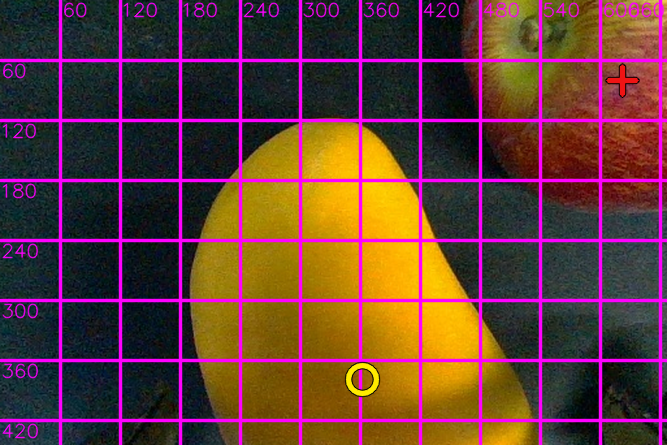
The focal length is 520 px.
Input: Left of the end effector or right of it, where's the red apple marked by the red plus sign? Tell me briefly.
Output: right
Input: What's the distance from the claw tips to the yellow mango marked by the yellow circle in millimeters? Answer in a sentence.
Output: That's about 17 millimeters.
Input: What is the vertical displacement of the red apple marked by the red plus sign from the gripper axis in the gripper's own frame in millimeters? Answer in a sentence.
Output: Go 56 millimeters up.
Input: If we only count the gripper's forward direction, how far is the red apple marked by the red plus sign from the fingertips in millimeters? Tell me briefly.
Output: Approx. 14 millimeters.
